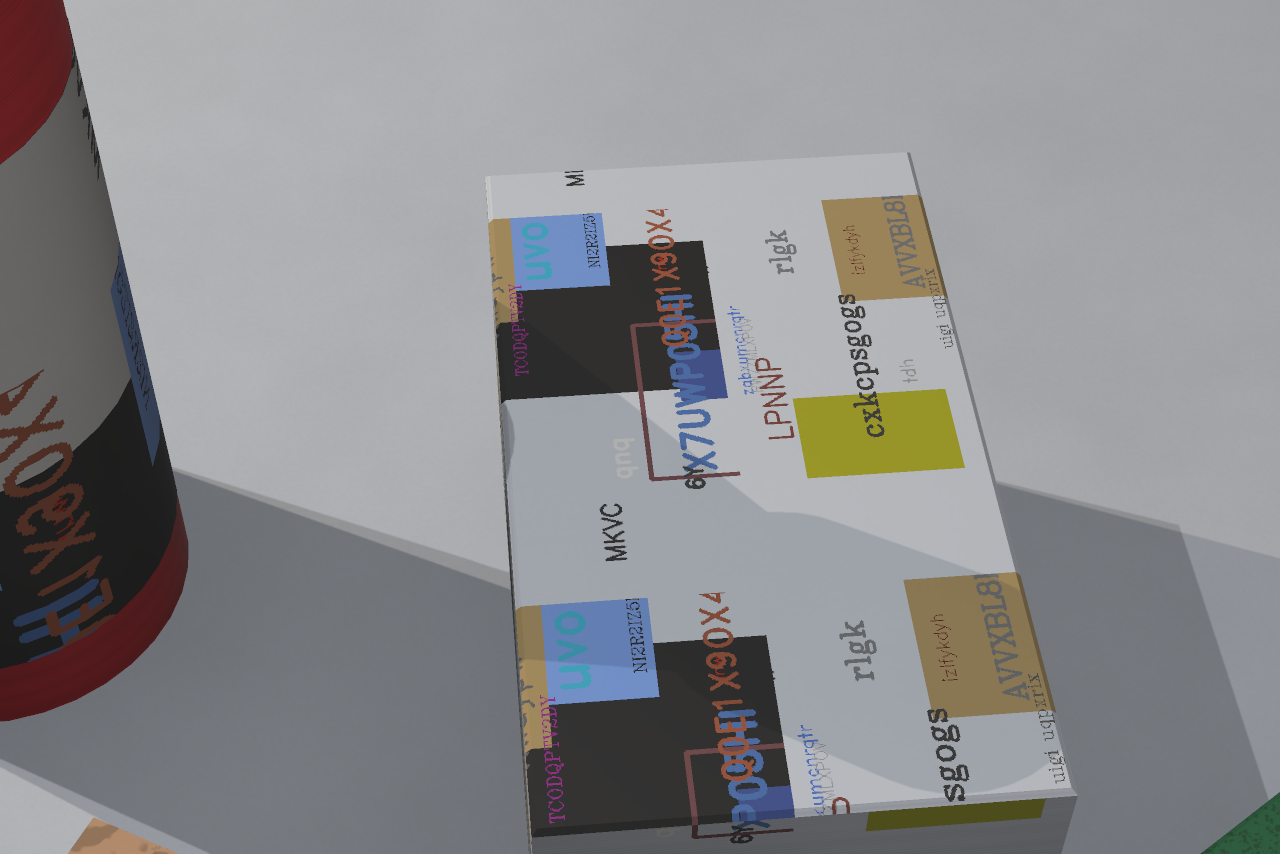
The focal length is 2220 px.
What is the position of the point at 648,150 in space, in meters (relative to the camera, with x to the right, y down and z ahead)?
(0.002, -0.060, 0.484)

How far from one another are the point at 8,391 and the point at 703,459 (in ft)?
0.342

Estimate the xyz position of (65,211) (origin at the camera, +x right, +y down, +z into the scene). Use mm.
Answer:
(-84, -31, 324)

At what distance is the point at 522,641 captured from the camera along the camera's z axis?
30.2 centimetres

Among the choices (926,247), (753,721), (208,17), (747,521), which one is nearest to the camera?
(753,721)

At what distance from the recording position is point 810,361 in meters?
0.337

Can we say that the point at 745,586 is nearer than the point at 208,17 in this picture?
Yes

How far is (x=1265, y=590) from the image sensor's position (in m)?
0.405

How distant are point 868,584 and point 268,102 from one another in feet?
0.776

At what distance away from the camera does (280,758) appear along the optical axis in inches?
14.93

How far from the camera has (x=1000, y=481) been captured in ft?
1.384

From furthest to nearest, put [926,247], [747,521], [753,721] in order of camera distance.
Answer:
1. [926,247]
2. [747,521]
3. [753,721]

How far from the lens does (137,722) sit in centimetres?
38.4

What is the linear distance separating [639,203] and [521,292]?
1.09 inches

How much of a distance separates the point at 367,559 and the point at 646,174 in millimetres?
94

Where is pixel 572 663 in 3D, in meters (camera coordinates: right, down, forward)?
(-0.009, 0.032, 0.299)

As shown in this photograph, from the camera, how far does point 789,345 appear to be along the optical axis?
1.112ft

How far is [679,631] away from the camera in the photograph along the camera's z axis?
0.303 meters

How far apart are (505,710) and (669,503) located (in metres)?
0.083

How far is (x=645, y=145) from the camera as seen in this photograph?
1.590ft

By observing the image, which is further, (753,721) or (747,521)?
(747,521)

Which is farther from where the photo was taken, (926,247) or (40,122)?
(926,247)

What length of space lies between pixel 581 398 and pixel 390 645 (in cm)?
8.5
